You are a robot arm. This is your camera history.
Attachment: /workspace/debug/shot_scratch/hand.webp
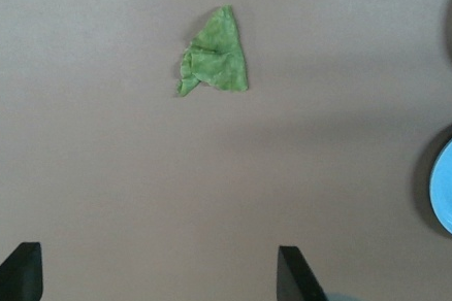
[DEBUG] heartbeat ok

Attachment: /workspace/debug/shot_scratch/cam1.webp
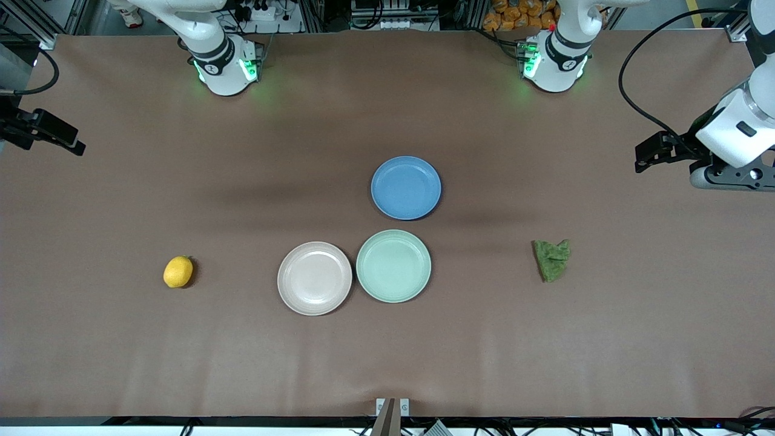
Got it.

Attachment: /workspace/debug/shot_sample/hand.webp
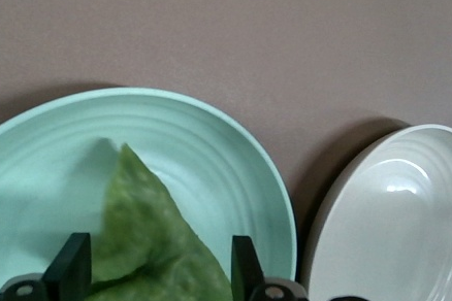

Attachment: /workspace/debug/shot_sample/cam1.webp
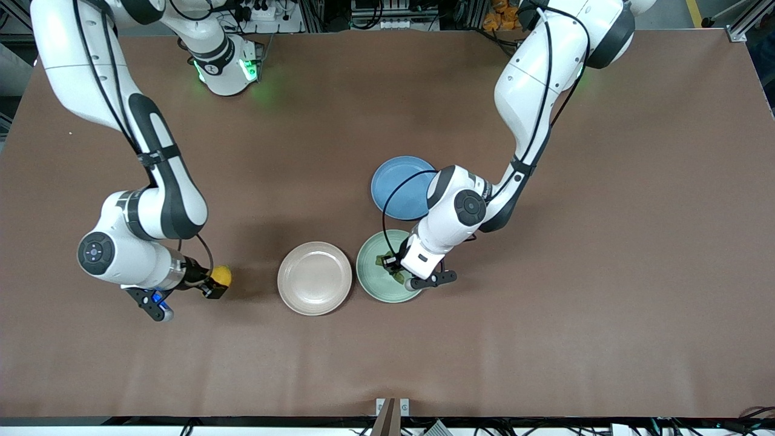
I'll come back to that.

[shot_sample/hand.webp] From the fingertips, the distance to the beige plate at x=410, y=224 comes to 21 cm.
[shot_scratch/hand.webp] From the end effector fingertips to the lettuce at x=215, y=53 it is 41 cm.
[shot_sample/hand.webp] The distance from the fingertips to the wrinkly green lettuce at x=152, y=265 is 1 cm.
